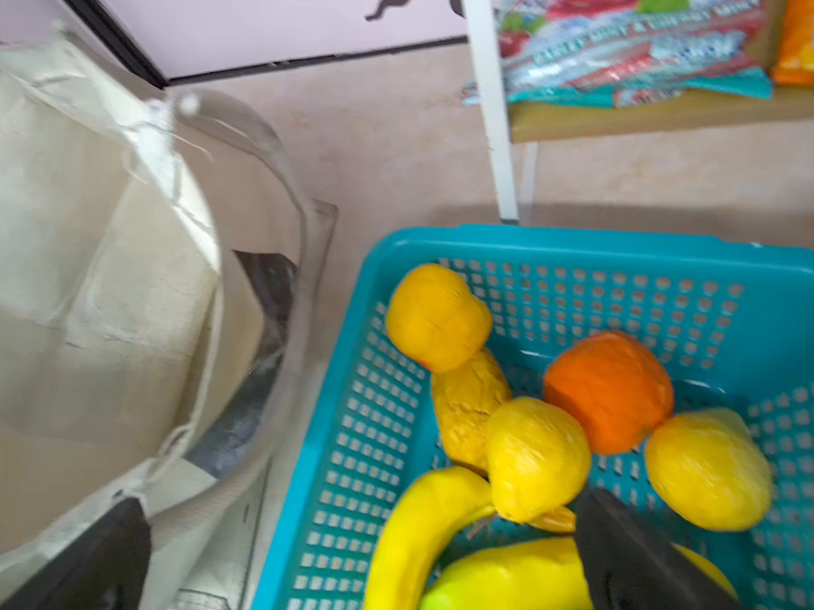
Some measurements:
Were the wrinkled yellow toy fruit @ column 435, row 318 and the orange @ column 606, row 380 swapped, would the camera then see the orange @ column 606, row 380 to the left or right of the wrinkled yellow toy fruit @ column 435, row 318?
left
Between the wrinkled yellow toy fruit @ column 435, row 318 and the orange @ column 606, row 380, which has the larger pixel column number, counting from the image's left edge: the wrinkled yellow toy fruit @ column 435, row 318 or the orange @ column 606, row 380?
the orange
